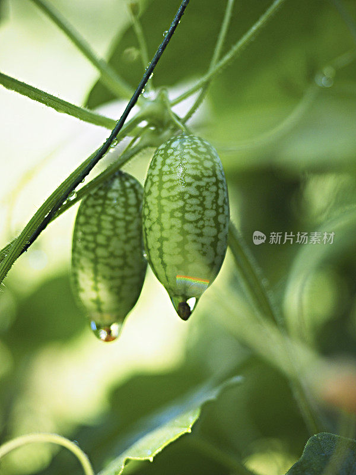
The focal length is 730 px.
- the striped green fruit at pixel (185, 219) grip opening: 12mm.
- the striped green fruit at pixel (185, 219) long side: 27mm.
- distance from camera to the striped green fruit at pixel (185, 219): 105mm.
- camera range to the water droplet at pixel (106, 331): 122mm.
